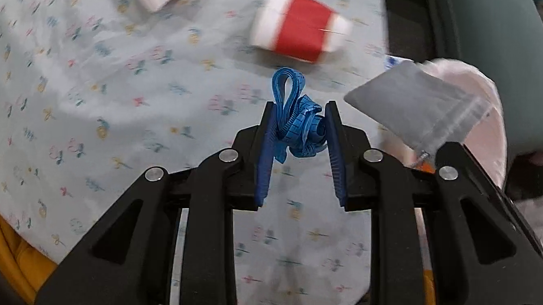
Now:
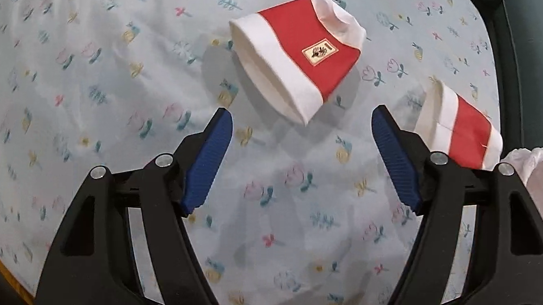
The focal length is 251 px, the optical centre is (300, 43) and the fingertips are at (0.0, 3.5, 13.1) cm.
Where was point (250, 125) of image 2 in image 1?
[134, 22]
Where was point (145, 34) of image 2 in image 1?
out of view
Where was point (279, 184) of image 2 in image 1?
[148, 59]
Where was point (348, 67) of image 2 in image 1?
out of view
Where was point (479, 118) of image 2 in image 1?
[320, 9]
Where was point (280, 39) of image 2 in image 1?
out of view
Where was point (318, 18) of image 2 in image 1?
out of view
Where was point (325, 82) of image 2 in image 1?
out of view
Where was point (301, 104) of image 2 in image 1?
out of view
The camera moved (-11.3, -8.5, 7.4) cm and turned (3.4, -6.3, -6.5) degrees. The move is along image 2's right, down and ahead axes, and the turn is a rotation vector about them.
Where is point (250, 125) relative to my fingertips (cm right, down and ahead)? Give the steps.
Same point in image 1: (134, 22)
Lens distortion: too large to triangulate
Depth ≈ 17.0 cm
Right of the camera ≈ -3.6 cm
Down from the camera ≈ 5.9 cm
Offset = (right, down, depth) - fingertips = (-3.6, 5.9, 17.0) - (0.0, 3.5, 13.1) = (-3.6, 2.4, 3.9) cm
Between the fingers? no
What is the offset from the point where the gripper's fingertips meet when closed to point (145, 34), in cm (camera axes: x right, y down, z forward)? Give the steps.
Same point in image 1: out of view, so can't triangulate
Depth ≈ 17.6 cm
Right of the camera ≈ -12.7 cm
Down from the camera ≈ -0.7 cm
Offset = (right, down, depth) - fingertips = (-12.7, -0.7, 17.6) - (0.0, 3.5, 13.1) = (-12.7, -4.2, 4.5) cm
Between the fingers? no
